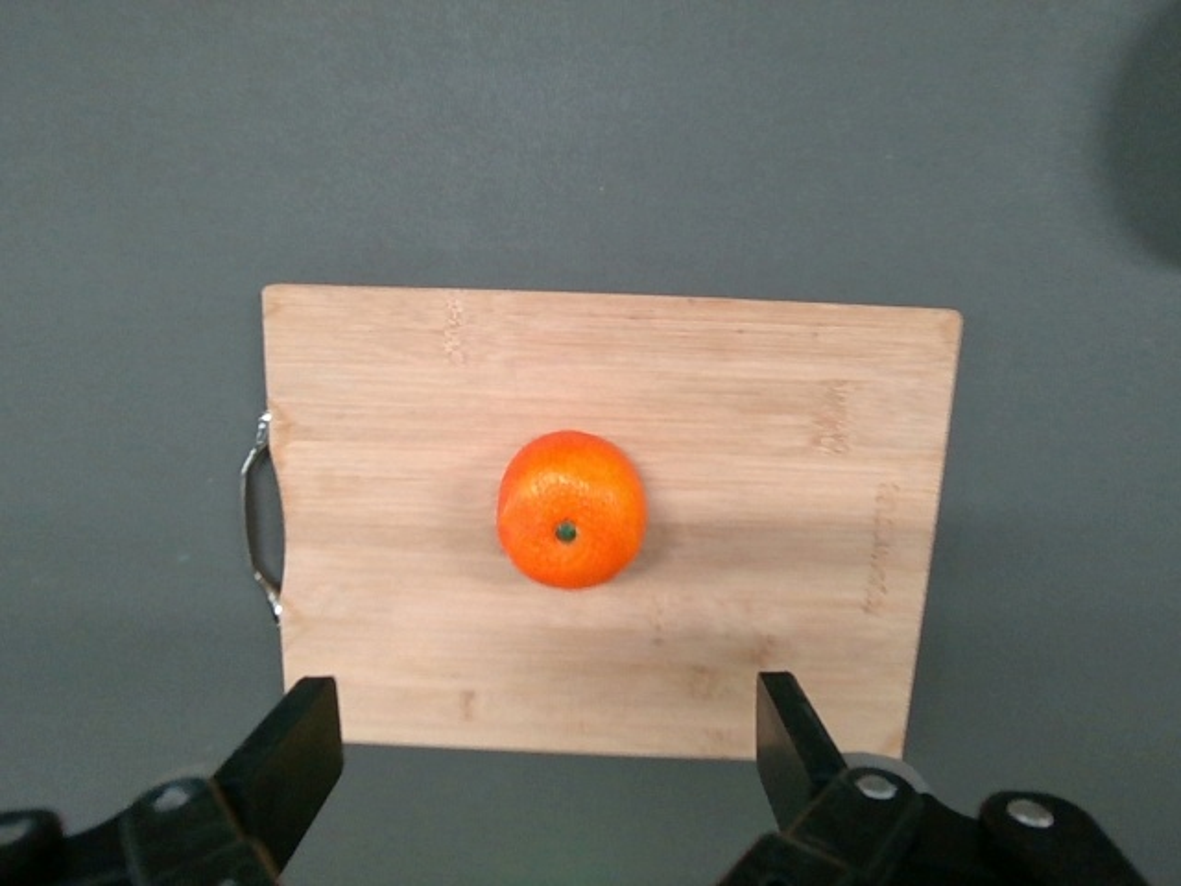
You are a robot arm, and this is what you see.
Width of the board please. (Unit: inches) For the board, the width is 12.9 inches.
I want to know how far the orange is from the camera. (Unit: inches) Measured from the camera, the orange is 11.8 inches away.
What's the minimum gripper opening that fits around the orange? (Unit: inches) From the image, the width of the orange is estimated at 2.5 inches.
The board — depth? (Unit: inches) The camera is separated from the board by 13.7 inches.
